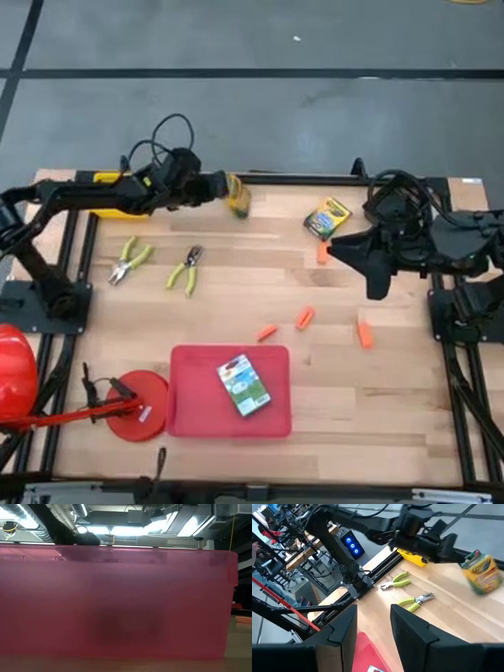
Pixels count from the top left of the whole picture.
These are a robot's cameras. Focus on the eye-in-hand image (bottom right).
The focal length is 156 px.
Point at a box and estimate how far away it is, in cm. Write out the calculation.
Position in the image: (481, 571)
Opposite edges: (470, 553), (493, 590)
Span in the image = sqrt((493 - 470)**2 + (590 - 553)**2) = 44 px
Actual span ~ 13.0 cm
Distance = focal length * actual span / span in the image = 156 * 13.0 / 44 = 46.1 cm
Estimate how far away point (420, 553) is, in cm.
44.9
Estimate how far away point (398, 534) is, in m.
0.430
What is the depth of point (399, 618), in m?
0.088
